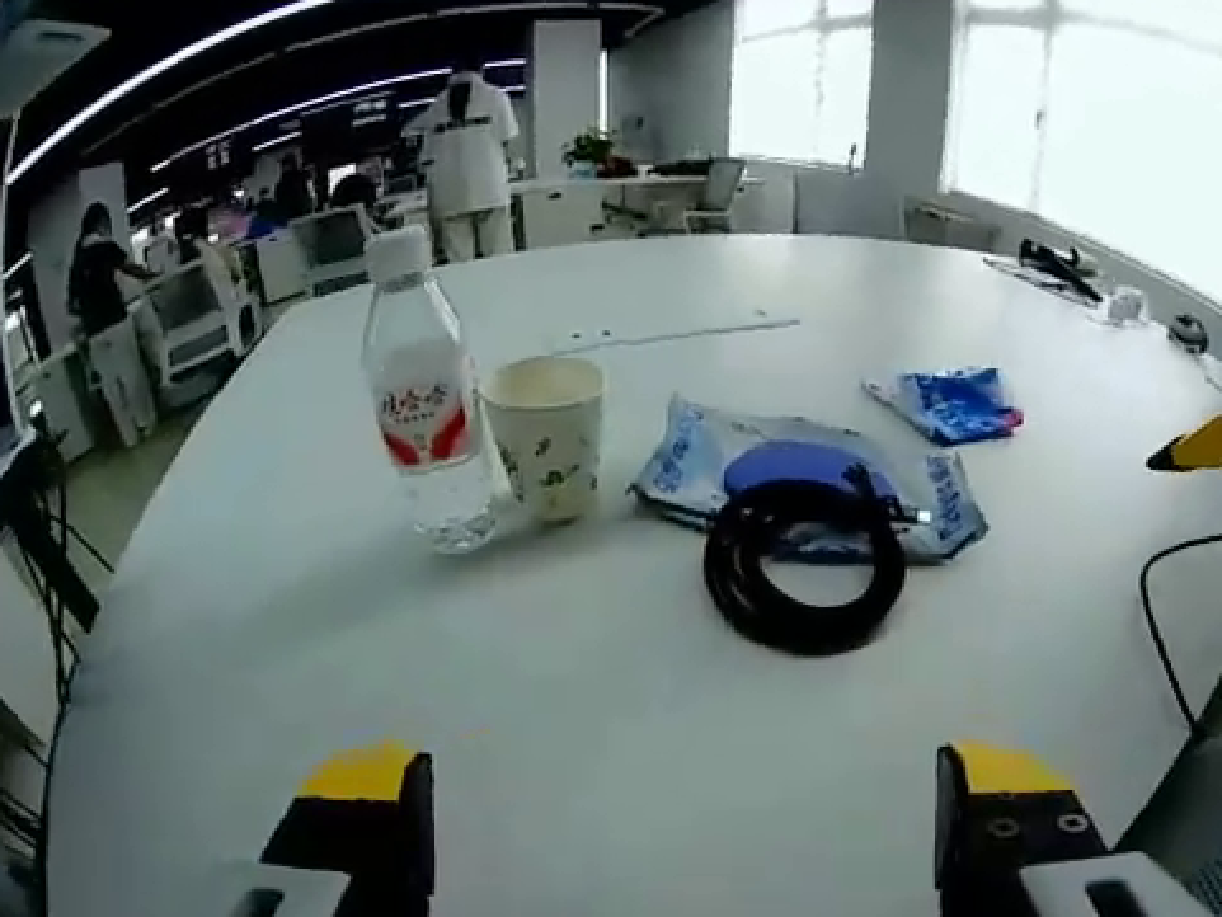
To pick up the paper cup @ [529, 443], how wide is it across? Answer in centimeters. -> 5.6cm
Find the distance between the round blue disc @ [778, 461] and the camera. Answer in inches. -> 13.6in
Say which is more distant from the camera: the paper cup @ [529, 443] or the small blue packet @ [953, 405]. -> the small blue packet
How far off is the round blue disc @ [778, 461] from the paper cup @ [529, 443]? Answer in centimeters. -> 16.1cm
